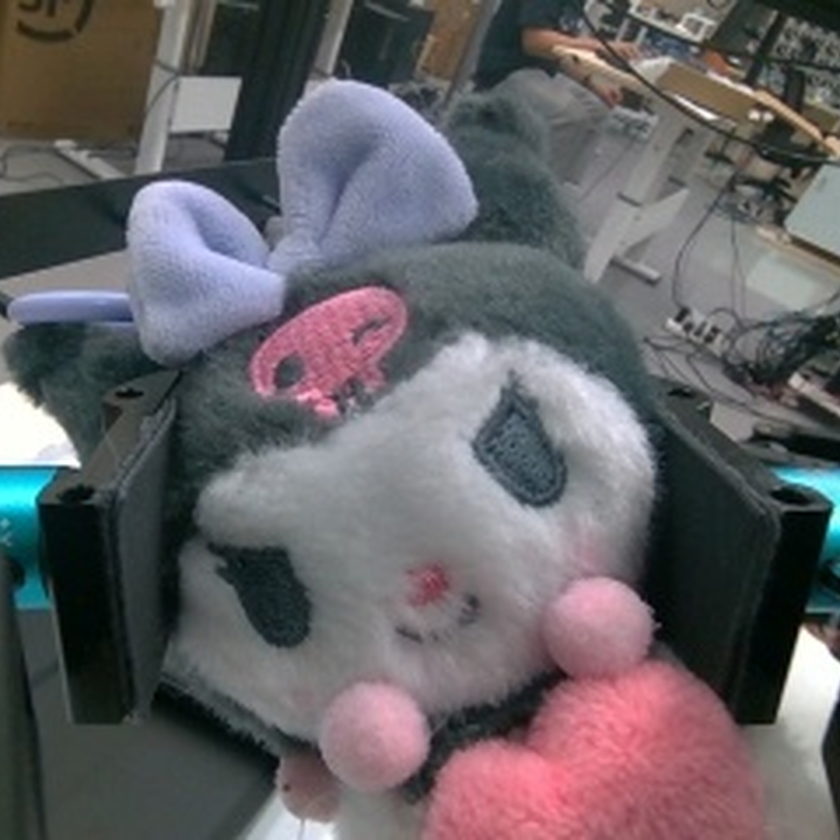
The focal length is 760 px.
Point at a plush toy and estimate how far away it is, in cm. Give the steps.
Location: (414, 481)
Edges: (175, 623), (651, 411)
Size in pixels = sqrt((651 - 175)^2 + (623 - 411)^2) = 521 px
Actual size ≈ 6.1 cm
Distance = focal length * actual size / size in pixels = 760 * 6.1 / 521 = 8.9 cm
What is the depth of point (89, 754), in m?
0.288
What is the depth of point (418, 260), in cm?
9.5
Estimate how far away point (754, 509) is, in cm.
7.3
